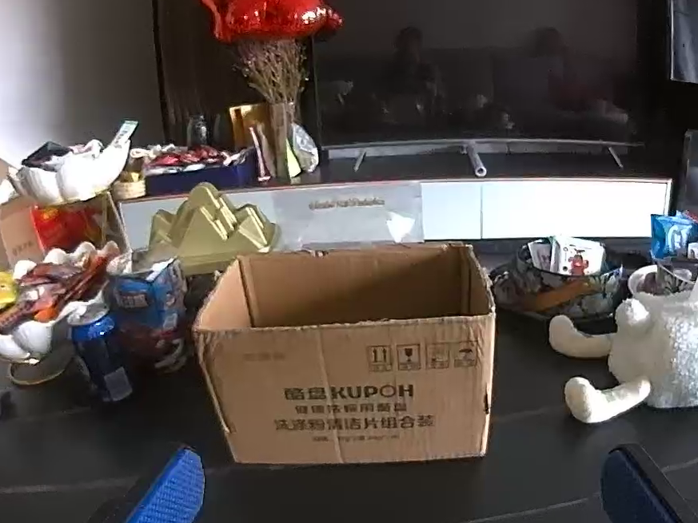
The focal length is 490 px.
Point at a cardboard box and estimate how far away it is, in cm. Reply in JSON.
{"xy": [330, 357], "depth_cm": 36.6}
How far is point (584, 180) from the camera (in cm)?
148.4
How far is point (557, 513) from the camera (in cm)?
36.3
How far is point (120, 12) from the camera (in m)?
2.68
